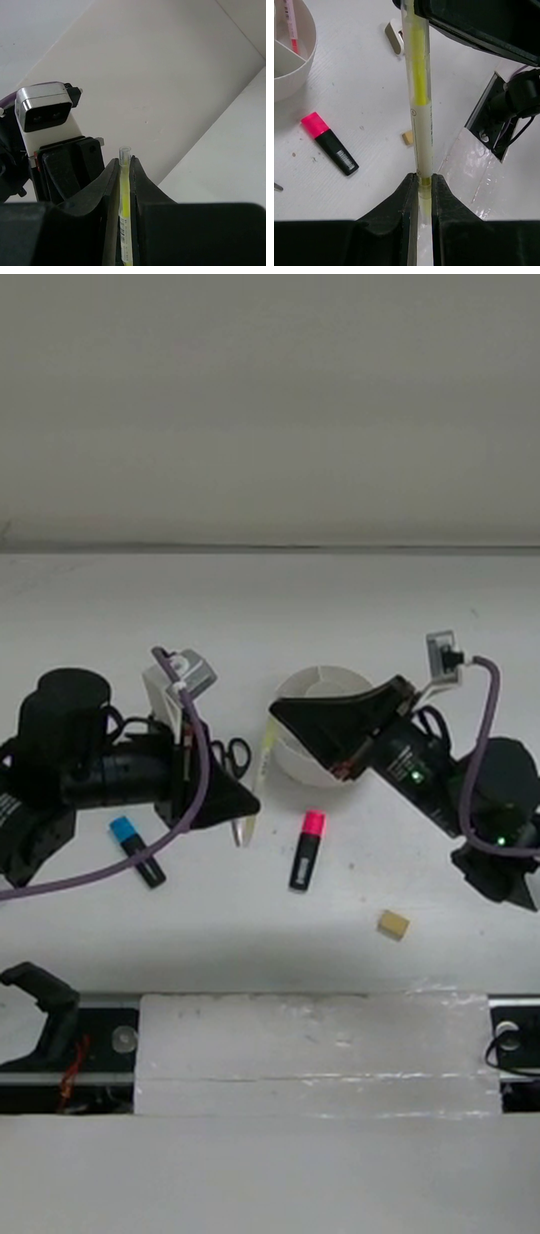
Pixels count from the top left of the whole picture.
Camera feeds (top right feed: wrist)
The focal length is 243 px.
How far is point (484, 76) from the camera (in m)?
0.602
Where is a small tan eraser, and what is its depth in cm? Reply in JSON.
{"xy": [407, 138], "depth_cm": 43.3}
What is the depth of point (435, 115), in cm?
49.0
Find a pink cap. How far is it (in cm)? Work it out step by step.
Pixel: (315, 124)
Edges: (307, 116), (321, 133)
Size in the image = √((321 − 307)² + (133 − 116)²) = 22 px
Physical size ≈ 3.1 cm
Distance from the camera = focal length × physical size / size in the image = 243 × 3.1 / 22 = 34.2 cm
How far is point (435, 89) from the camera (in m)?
0.504
